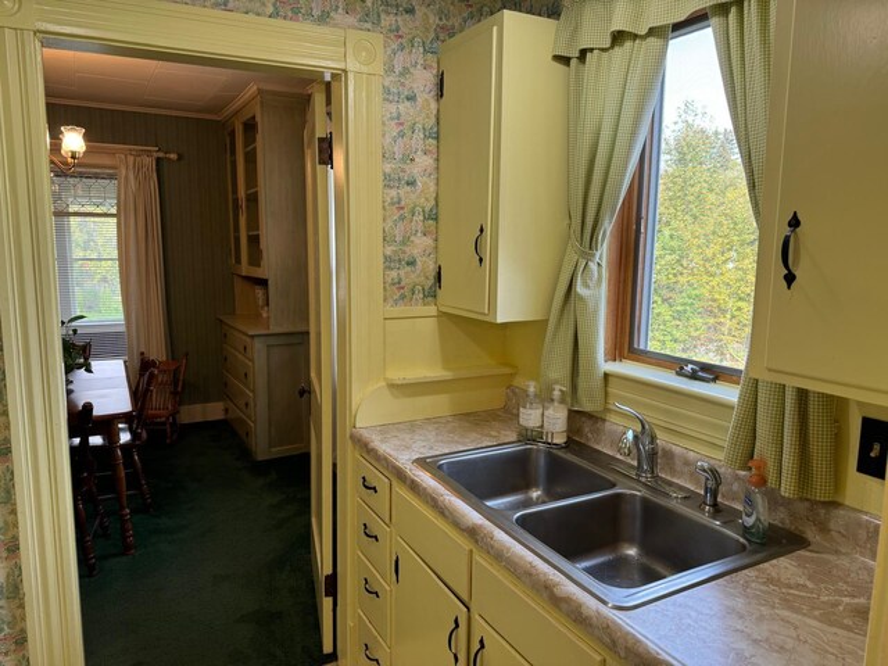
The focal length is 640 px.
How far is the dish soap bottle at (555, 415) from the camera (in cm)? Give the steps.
Edges: (556, 385), (554, 445)
True size ≈ 18.7 cm
Size in the image = √((556 - 554)² + (445 - 385)²) = 60 px
Distance = focal length · true size / size in the image = 640 · 18.7 / 60 = 199.5 cm
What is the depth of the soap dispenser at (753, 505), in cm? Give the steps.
Edges: (755, 458), (755, 542)
True size ≈ 18.1 cm
Size in the image = 542 - 458 = 84 px
Distance = focal length · true size / size in the image = 640 · 18.1 / 84 = 137.9 cm
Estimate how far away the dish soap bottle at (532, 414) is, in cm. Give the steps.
Edges: (531, 381), (529, 441)
True size ≈ 19.0 cm
Size in the image = √((531 - 529)² + (441 - 381)²) = 60 px
Distance = focal length · true size / size in the image = 640 · 19.0 / 60 = 202.7 cm
